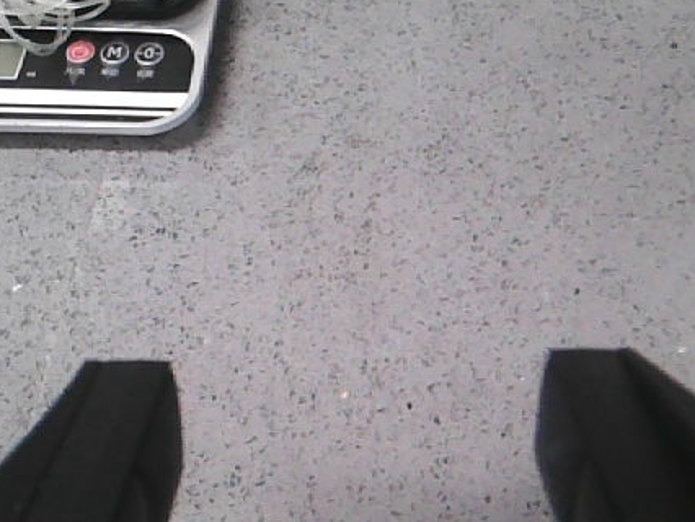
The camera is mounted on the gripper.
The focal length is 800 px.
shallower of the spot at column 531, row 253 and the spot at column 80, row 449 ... The spot at column 80, row 449.
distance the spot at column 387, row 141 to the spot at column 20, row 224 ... 15.0 centimetres.
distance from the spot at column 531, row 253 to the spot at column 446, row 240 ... 3.2 centimetres.
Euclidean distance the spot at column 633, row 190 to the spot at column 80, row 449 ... 27.0 centimetres.
